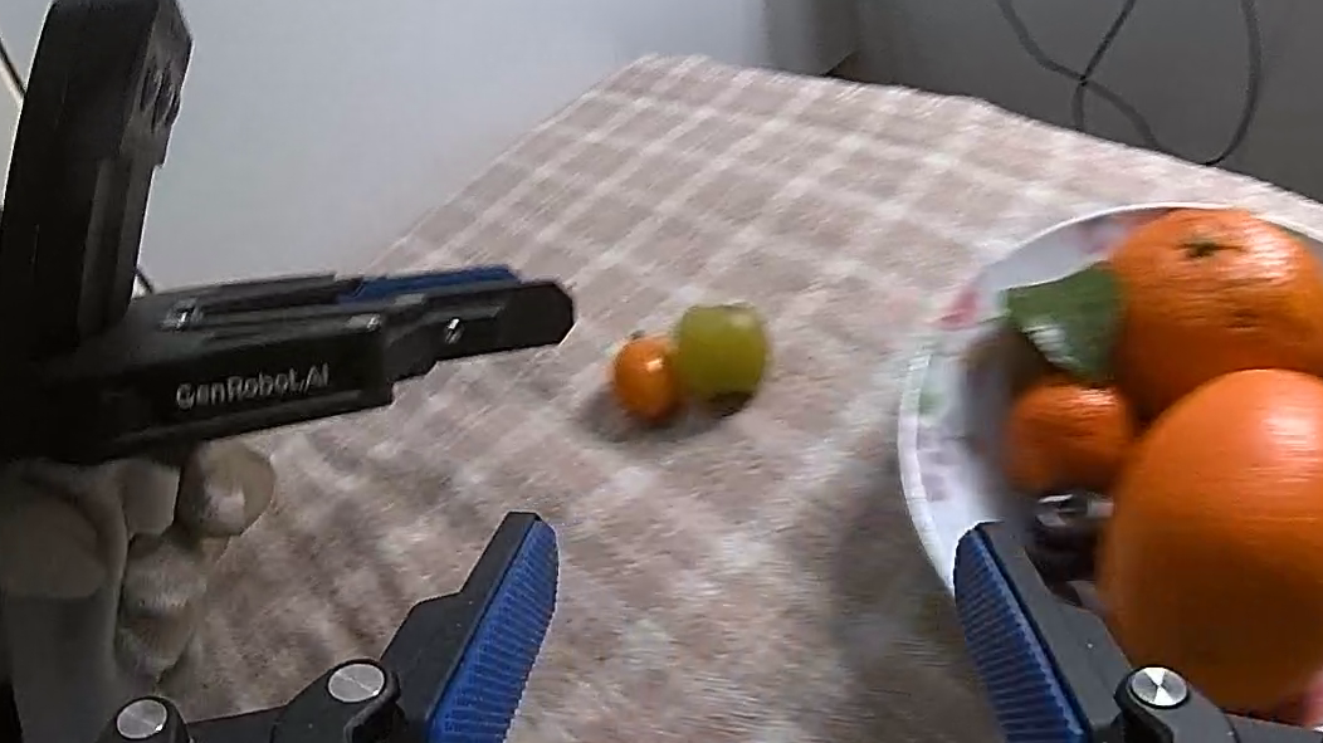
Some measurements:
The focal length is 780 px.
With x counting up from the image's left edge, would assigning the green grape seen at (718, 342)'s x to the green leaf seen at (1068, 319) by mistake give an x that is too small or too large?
too small
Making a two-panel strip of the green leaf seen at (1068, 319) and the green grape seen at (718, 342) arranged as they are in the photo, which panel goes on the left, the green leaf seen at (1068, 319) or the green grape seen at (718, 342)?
the green grape
